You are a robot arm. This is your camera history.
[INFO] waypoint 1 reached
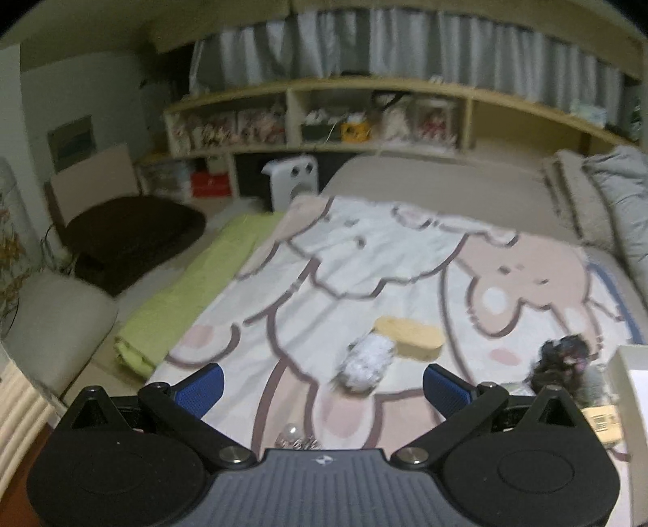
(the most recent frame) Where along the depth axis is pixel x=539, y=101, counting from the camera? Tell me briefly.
That's 34.7 inches.

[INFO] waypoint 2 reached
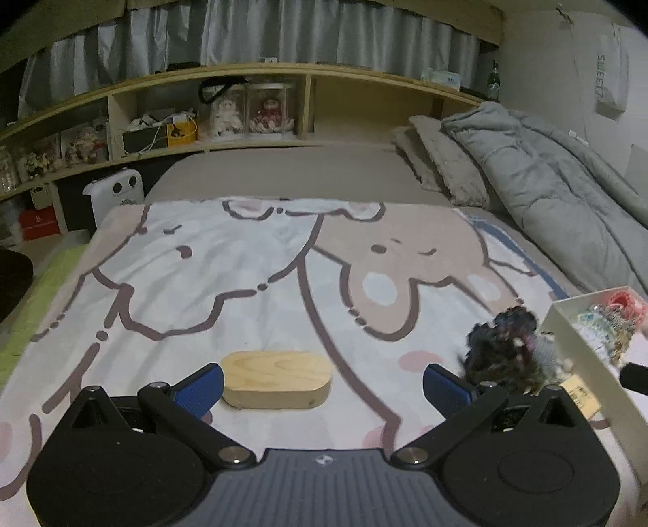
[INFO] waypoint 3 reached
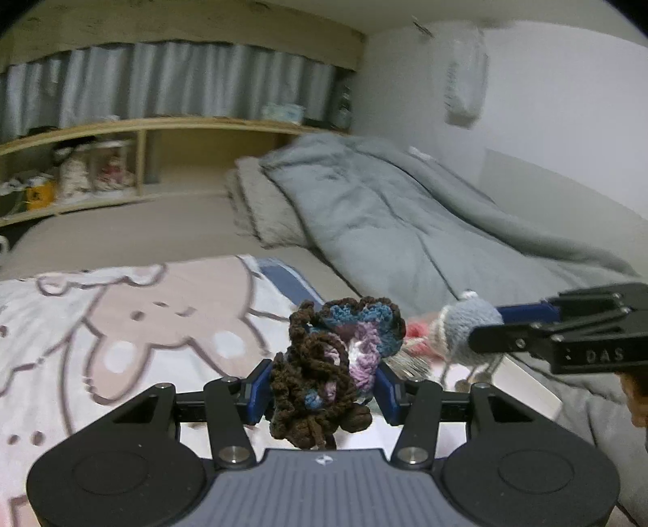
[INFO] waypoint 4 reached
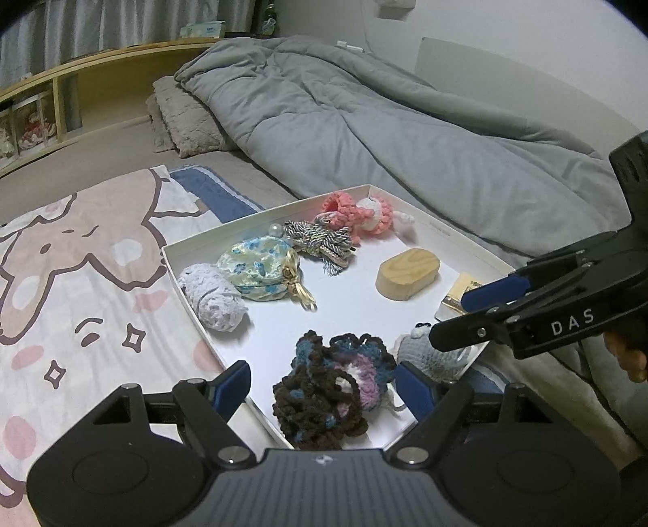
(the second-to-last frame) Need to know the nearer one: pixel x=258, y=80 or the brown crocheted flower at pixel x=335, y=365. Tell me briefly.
It's the brown crocheted flower at pixel x=335, y=365.

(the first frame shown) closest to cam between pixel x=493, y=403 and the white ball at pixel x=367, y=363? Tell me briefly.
Pretty sure it's pixel x=493, y=403.

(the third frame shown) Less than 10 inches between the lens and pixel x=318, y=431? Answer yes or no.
yes

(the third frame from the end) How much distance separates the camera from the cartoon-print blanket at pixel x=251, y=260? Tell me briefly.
The depth is 15.2 inches.

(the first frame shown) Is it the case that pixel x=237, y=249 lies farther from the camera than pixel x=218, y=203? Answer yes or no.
no

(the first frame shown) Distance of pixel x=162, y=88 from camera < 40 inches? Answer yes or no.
no

